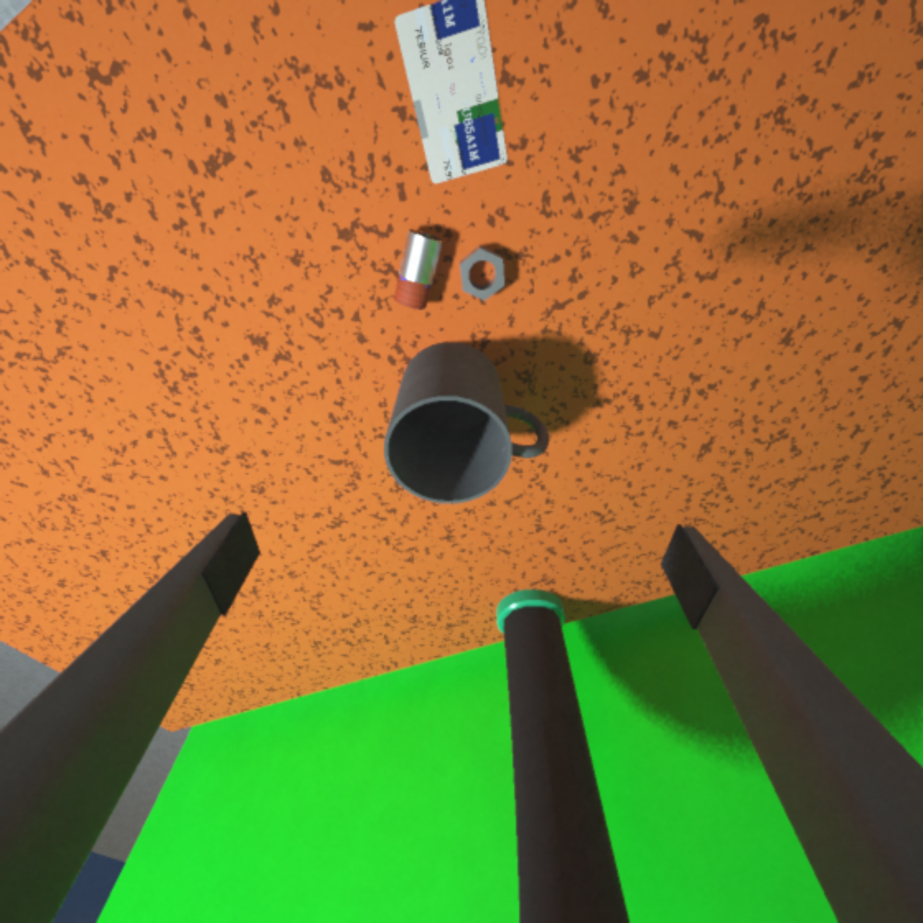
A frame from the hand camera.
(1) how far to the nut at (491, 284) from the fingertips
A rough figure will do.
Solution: Approx. 11 inches
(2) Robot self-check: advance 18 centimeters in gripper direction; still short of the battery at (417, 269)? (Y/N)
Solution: Y
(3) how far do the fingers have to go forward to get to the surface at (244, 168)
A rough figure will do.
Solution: Approx. 11 inches
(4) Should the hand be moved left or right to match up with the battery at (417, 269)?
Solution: Left
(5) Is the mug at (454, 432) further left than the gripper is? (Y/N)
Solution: Y
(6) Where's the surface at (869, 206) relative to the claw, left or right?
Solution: Right
